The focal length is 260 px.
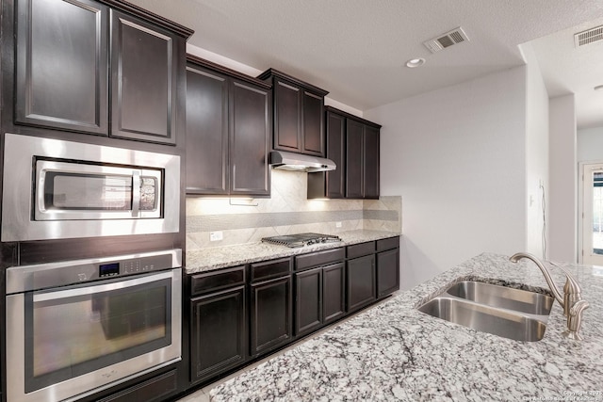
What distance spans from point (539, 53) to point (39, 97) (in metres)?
4.51

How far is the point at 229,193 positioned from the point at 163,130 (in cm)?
79

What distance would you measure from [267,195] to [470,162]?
98.8 inches

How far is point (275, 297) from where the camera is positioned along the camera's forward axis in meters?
2.33

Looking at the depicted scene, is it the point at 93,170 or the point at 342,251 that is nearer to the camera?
the point at 93,170

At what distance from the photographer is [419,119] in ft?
11.9

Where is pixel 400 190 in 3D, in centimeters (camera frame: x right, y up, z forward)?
(147, 15, 383)

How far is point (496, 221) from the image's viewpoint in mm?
2971

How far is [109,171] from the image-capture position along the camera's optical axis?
5.01ft

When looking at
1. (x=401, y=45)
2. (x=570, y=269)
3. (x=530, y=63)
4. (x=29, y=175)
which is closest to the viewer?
(x=29, y=175)

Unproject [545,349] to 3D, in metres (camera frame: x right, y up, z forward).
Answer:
(0.75, -0.46, 0.79)

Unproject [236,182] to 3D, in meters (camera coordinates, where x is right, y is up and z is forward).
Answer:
(-0.60, 0.18, 2.41)

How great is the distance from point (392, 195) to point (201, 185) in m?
2.82

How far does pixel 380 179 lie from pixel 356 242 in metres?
1.39

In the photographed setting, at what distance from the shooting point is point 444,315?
4.42ft

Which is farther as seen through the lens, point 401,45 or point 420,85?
point 420,85

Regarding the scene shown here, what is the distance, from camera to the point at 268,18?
6.73ft

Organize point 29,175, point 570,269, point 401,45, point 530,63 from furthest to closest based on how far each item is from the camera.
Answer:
point 530,63
point 401,45
point 570,269
point 29,175

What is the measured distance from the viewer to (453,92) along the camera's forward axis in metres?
3.30

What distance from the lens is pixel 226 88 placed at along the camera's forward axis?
233 cm

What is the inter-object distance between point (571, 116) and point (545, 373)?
17.0ft

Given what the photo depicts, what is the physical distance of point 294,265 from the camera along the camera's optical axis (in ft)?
8.16

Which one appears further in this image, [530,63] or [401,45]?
[530,63]
